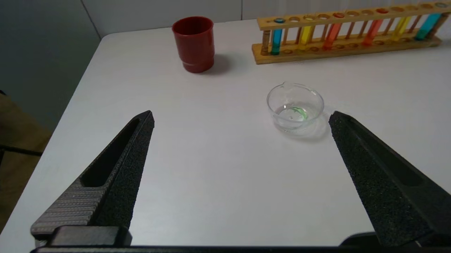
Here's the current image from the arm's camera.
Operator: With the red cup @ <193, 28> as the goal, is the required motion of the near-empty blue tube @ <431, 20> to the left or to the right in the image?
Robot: left
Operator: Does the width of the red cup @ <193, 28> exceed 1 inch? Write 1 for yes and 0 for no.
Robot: 1
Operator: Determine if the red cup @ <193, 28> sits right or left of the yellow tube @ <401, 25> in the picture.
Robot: left
